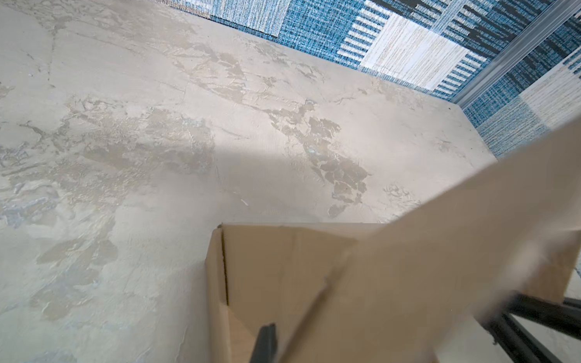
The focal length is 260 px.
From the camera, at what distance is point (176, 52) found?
35.7 cm

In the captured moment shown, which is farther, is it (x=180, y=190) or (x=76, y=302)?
(x=180, y=190)

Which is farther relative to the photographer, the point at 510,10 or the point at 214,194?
the point at 510,10

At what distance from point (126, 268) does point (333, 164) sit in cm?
27.4

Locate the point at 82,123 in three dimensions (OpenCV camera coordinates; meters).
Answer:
(-0.201, -0.052, 0.242)

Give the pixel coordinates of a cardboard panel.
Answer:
[421,282]

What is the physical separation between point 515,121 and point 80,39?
0.879m

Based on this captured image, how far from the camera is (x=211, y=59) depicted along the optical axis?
38.4cm

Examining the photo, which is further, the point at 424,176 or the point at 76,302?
the point at 424,176

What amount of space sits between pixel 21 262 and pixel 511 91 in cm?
93.8

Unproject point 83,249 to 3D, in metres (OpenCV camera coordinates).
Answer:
(-0.158, 0.049, 0.188)

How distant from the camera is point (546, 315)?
148mm

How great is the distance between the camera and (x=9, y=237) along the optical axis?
6.77 inches

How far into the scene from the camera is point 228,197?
0.270 meters

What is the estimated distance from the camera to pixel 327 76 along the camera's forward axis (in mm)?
511

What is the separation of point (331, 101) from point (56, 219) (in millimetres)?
407

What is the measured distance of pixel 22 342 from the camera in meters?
0.148

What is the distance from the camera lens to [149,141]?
264 millimetres
